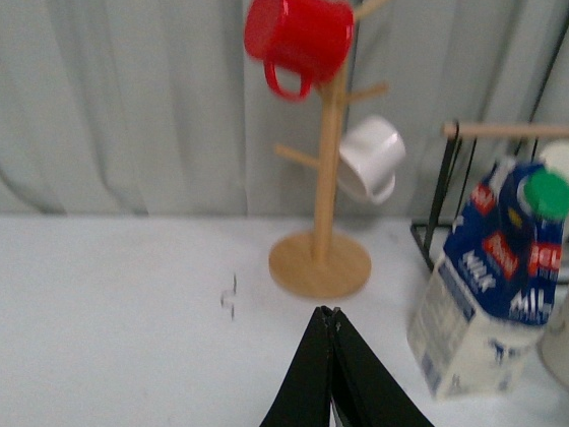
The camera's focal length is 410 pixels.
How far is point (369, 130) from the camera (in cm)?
43.8
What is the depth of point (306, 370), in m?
0.075
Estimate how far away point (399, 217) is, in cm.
60.6
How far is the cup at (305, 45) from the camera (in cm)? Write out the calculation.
Actual size ~ 8.8 cm
Edges: (245, 25), (344, 59)
Apparent size = sqrt((344 - 245)**2 + (59 - 25)**2) = 105 px
Depth = focal length * actual size / apparent size = 410 * 8.8 / 105 = 34.4 cm
